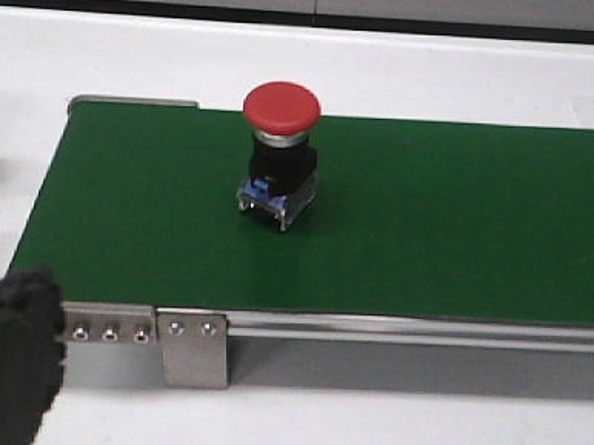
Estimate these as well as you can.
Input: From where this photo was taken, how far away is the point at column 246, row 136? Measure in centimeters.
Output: The point at column 246, row 136 sits about 45.1cm away.
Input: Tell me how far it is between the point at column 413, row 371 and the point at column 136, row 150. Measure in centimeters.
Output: Around 20.2cm, point to point.
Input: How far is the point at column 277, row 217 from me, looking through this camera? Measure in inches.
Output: It's roughly 15.7in from the lens.
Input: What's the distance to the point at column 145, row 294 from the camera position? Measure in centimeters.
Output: 37.5cm.
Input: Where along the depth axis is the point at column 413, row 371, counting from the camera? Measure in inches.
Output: 17.0in, roughly.
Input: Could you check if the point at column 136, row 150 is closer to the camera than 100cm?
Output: Yes.
